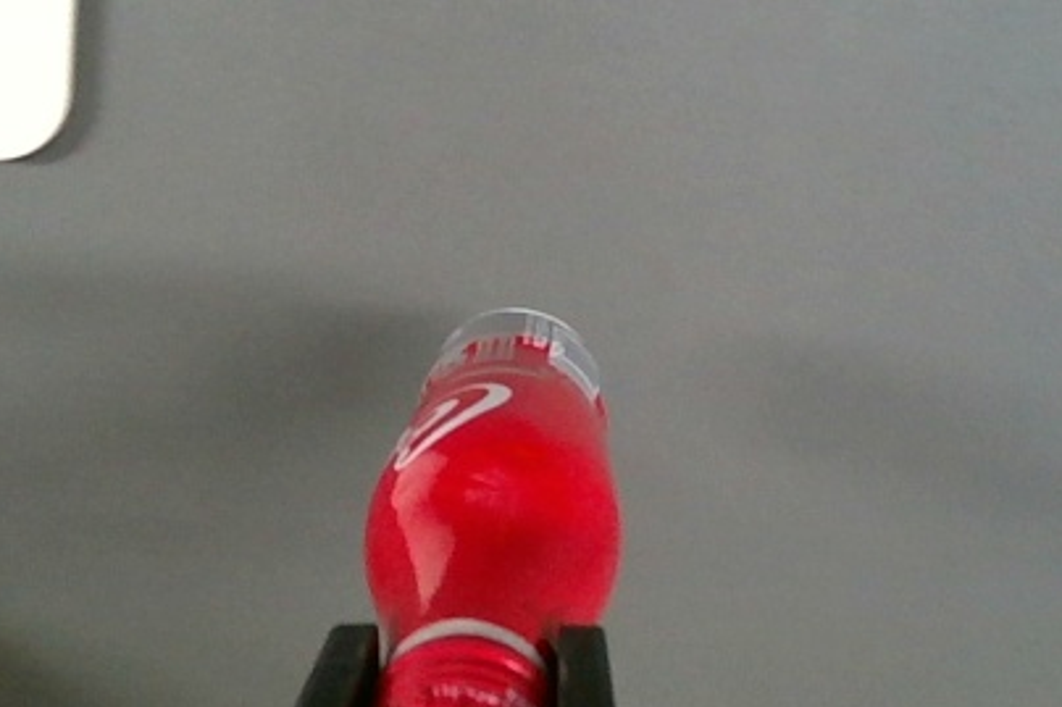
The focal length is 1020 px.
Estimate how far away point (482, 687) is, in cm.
13.0
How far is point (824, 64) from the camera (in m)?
0.442
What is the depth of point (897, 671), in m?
0.528
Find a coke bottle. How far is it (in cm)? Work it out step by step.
Pixel: (495, 519)
Edges: (372, 589), (606, 596)
Size in pixels = sqrt((606 - 372)^2 + (596 - 589)^2) = 234 px
True size ≈ 4.0 cm
Distance = focal length * true size / size in pixels = 1020 * 4.0 / 234 = 17.4 cm
